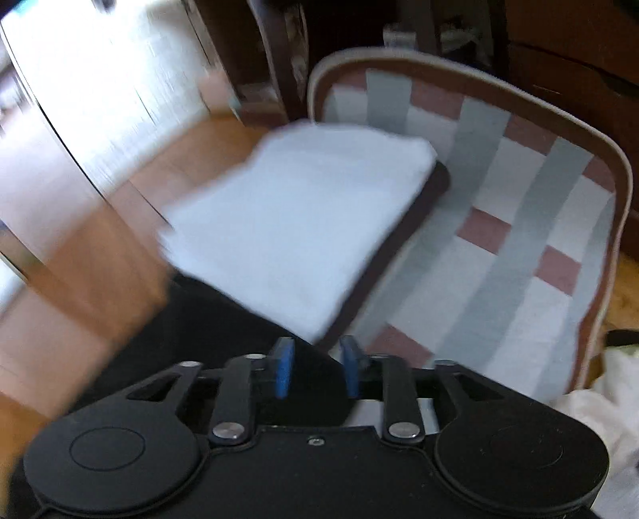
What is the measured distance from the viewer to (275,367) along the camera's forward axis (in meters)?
0.095

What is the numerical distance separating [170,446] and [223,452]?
0.44 inches

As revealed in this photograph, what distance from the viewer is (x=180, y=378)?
77 millimetres

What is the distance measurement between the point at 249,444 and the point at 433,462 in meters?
0.038

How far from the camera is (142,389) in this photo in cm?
6.9

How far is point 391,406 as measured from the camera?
65 mm

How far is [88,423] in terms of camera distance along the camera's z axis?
47mm

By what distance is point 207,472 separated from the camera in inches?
1.74

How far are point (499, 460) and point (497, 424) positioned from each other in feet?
0.039

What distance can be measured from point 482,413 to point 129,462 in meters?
0.078

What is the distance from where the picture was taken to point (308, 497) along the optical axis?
0.041m

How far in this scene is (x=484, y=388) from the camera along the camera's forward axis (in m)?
0.071

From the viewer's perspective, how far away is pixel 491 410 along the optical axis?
5.8 cm

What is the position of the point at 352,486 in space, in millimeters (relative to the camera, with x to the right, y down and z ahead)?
(7, 38, 43)

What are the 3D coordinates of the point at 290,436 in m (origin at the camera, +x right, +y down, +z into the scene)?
(-0.005, 0.035, 0.056)

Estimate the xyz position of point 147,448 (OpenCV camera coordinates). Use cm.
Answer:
(-3.4, 3.6, 4.5)
